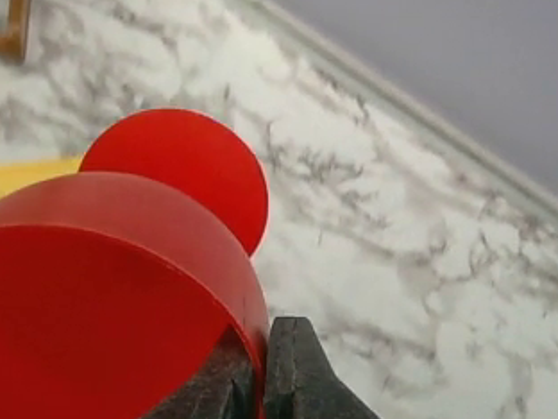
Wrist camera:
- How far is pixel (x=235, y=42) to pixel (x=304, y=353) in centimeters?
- Roughly 60.1cm.
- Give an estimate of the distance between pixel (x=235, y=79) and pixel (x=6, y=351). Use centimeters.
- Roughly 53.9cm.
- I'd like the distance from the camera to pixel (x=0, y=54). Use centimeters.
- Roughly 61.9cm.
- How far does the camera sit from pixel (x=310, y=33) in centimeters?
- Roughly 71.3cm.
